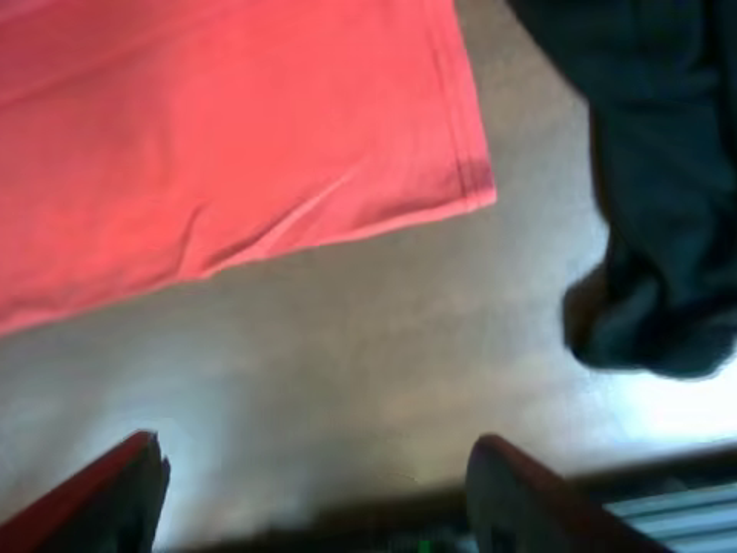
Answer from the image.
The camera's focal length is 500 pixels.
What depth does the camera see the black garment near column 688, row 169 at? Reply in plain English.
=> The estimated depth of the black garment near column 688, row 169 from the camera is 247 mm.
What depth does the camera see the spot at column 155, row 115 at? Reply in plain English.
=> The estimated depth of the spot at column 155, row 115 from the camera is 267 mm.
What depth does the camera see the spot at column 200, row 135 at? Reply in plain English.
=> The estimated depth of the spot at column 200, row 135 from the camera is 269 mm.
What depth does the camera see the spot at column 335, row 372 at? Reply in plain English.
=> The estimated depth of the spot at column 335, row 372 from the camera is 312 mm.
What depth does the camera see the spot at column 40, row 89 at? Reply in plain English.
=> The estimated depth of the spot at column 40, row 89 from the camera is 267 mm.
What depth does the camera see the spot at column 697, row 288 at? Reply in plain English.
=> The estimated depth of the spot at column 697, row 288 from the camera is 262 mm.
